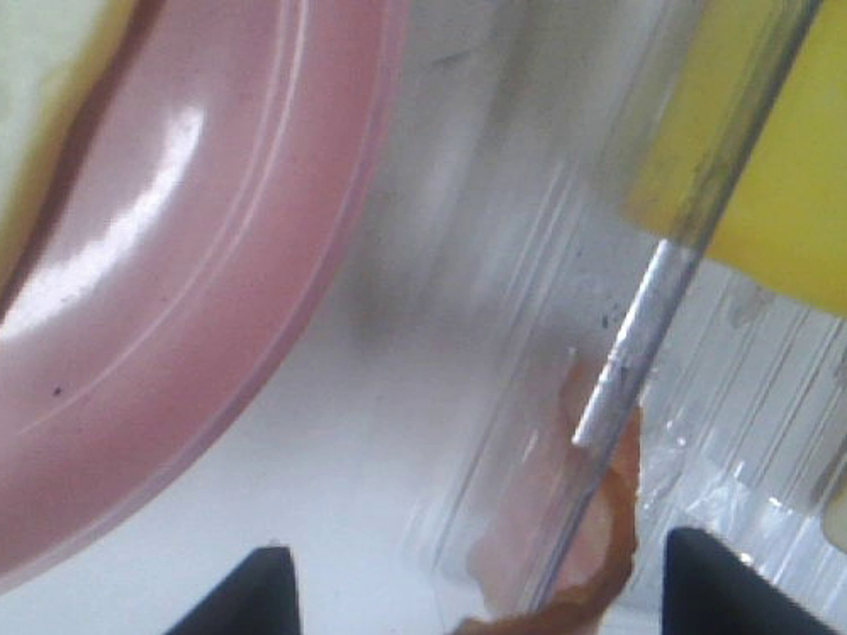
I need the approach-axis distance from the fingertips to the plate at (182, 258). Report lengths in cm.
That'd be 4.4 cm.

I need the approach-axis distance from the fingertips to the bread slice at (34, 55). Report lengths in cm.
That'd be 2.7 cm.

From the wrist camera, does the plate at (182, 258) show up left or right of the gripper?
The answer is left.

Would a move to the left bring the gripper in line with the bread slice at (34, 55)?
Yes.

